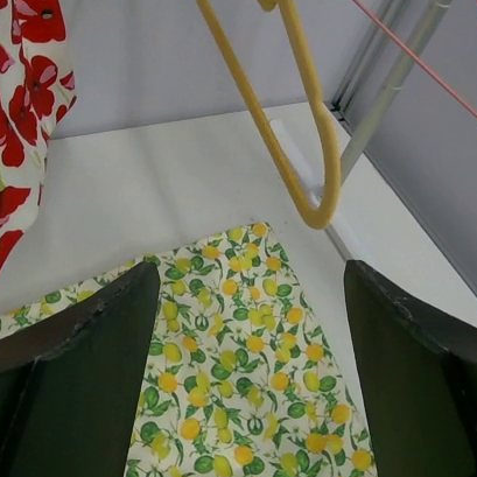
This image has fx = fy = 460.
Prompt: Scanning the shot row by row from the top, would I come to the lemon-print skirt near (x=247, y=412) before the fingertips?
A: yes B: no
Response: B

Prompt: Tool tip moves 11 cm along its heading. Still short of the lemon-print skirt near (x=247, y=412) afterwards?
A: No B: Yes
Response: A

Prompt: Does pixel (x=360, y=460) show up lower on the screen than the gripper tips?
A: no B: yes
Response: B

